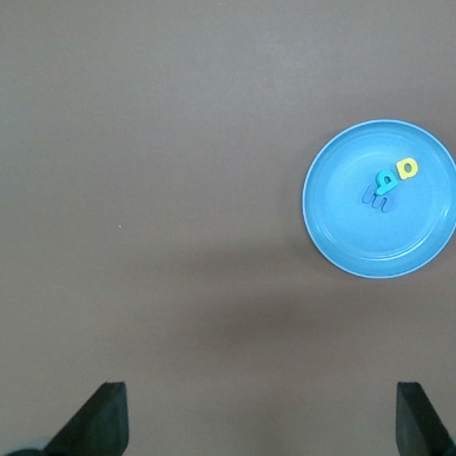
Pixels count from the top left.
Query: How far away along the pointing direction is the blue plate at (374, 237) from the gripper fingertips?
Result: 423 mm.
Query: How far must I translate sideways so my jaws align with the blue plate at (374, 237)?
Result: 114 mm right.
